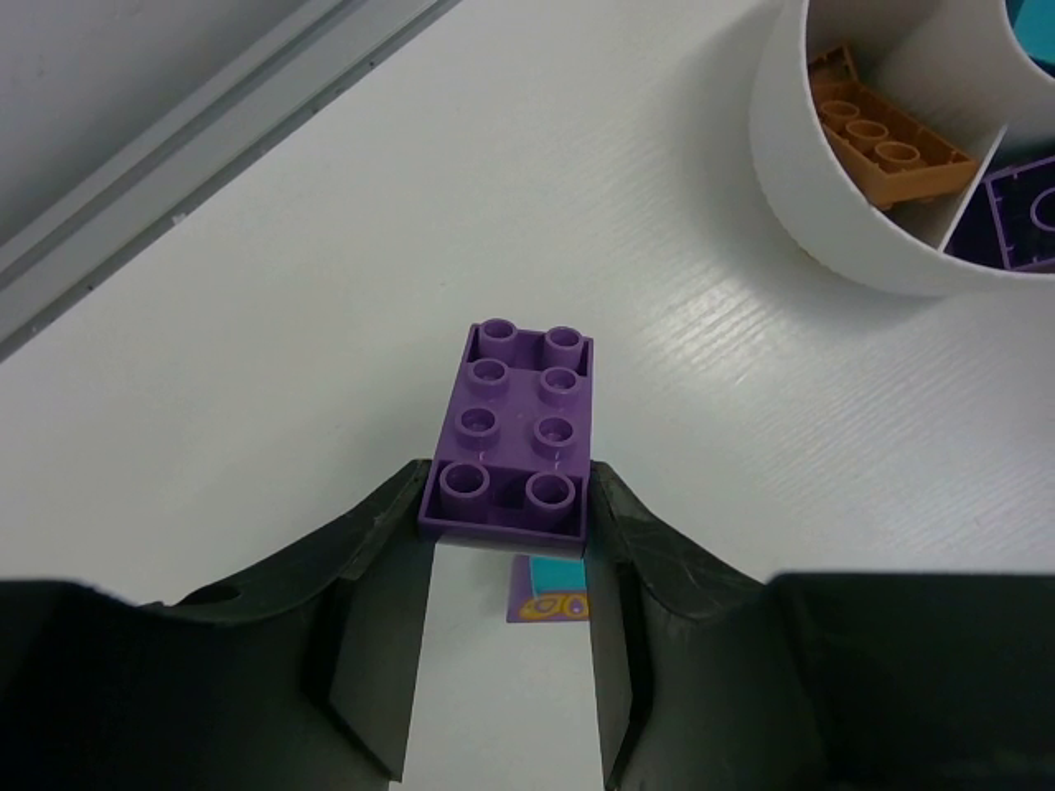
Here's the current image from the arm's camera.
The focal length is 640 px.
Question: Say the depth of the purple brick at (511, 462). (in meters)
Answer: 0.126

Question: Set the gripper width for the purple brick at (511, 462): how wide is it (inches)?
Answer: 1.2

